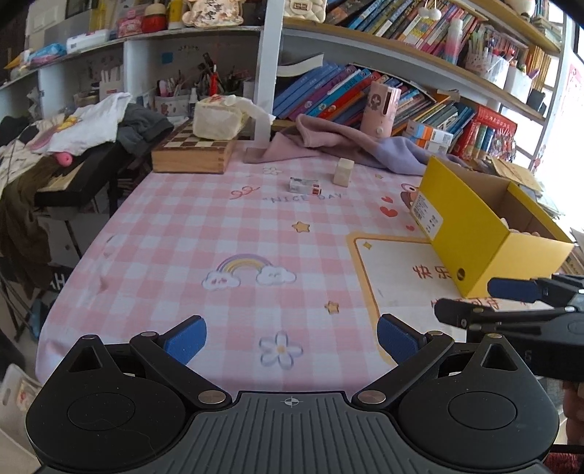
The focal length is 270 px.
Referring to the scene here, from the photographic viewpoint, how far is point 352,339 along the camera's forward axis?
256 millimetres

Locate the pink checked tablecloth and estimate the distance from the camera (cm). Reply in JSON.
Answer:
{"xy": [219, 236], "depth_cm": 34.7}

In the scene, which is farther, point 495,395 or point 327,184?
point 327,184

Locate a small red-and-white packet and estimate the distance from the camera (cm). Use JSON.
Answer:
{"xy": [305, 185], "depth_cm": 45.6}

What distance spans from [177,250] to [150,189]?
0.589ft

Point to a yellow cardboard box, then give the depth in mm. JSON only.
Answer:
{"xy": [475, 233], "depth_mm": 300}

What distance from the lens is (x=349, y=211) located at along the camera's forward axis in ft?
1.437

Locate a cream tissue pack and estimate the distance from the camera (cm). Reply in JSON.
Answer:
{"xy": [217, 116], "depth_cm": 45.5}

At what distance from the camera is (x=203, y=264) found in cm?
30.7

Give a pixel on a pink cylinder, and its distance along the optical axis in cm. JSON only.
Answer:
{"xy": [381, 109], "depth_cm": 59.2}

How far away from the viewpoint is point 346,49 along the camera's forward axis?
67.6 centimetres

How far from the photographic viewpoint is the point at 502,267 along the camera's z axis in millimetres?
280

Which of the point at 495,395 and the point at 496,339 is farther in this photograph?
the point at 496,339

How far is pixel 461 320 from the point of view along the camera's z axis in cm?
14.7

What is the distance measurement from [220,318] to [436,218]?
348 millimetres

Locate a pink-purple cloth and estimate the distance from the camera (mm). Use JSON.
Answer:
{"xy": [350, 142], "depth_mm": 587}

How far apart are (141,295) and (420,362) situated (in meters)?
0.274

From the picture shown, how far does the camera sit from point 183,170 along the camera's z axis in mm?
470

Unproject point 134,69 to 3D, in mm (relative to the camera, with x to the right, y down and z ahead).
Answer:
(-467, -535, 565)

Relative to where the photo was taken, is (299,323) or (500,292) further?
(299,323)

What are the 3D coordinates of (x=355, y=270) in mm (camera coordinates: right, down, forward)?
(77, 23, 332)

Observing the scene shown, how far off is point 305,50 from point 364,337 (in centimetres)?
85.5

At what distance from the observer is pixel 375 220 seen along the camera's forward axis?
43.0 cm
